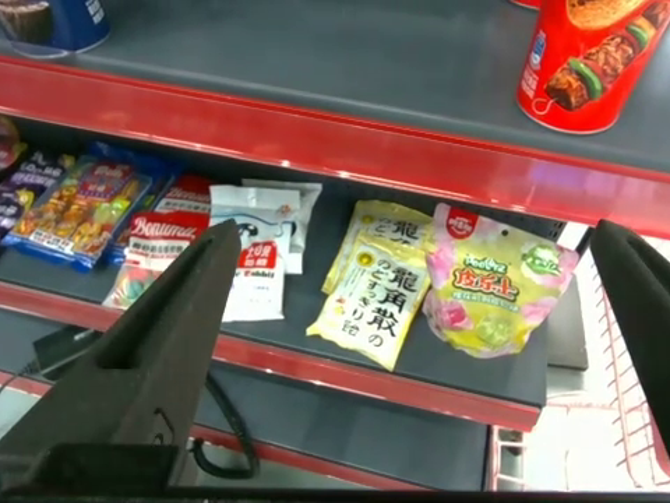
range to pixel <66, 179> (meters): 0.811
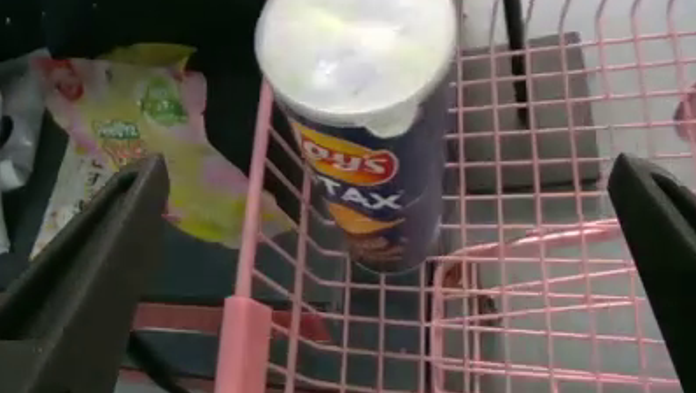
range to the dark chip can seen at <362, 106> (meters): 0.189
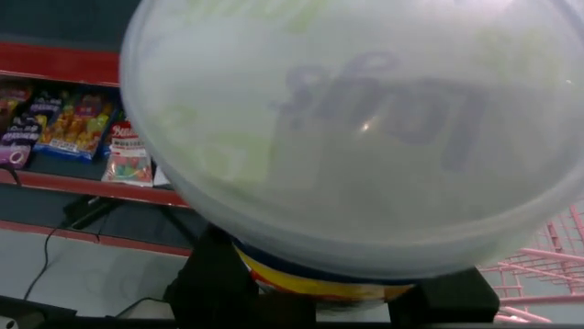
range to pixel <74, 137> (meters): 0.754
